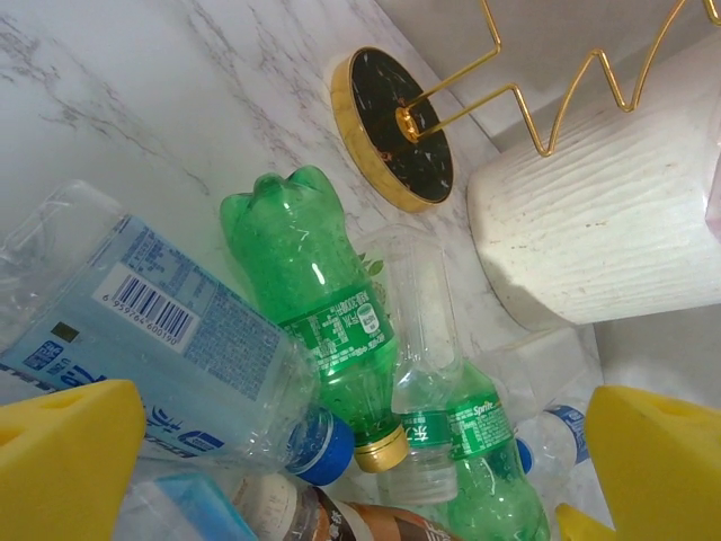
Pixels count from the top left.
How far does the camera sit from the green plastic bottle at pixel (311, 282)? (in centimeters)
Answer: 20.9 centimeters
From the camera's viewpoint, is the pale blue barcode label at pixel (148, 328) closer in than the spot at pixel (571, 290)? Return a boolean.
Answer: true
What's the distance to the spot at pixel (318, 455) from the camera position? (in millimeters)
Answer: 194 millimeters
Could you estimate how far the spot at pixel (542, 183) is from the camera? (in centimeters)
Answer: 43.0 centimeters
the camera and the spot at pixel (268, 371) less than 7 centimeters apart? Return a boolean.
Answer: false
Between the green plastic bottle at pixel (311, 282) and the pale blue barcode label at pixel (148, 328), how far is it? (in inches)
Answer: 3.3 inches
